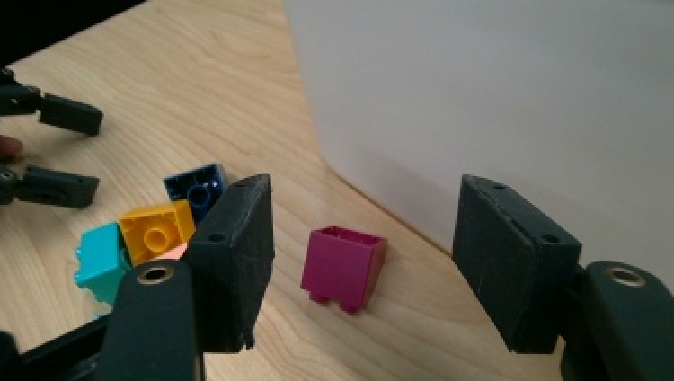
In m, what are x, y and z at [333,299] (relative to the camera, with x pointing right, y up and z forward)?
(-0.002, -0.054, 0.195)

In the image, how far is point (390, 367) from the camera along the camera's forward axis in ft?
0.56

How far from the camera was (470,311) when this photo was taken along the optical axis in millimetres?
183

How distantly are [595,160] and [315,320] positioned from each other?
0.14 m

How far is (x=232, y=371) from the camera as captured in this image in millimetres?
178

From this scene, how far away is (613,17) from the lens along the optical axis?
0.08m

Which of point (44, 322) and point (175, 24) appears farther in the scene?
point (175, 24)

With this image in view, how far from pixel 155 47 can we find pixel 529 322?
1.423ft

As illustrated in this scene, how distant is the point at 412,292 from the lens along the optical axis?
192mm

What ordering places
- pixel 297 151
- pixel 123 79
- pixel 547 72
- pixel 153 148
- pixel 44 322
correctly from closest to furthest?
pixel 547 72
pixel 44 322
pixel 297 151
pixel 153 148
pixel 123 79

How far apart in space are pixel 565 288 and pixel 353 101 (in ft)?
0.39

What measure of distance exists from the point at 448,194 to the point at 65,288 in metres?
0.22

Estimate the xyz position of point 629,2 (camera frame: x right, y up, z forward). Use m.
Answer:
(0.056, 0.036, 0.075)

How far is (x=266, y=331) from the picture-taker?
188 mm

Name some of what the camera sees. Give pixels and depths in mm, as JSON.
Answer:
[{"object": "bin wall", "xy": [538, 110], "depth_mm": 105}]

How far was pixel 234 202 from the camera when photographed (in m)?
0.09

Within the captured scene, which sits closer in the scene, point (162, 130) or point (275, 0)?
point (162, 130)

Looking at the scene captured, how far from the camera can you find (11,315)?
0.21 meters
